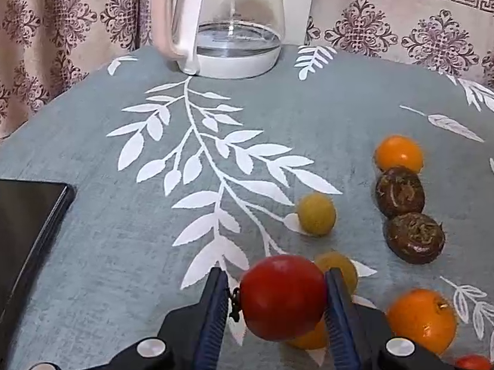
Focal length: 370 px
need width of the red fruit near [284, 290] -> I'd say 2.6 centimeters.
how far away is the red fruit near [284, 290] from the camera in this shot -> Maybe 10.4 centimeters.
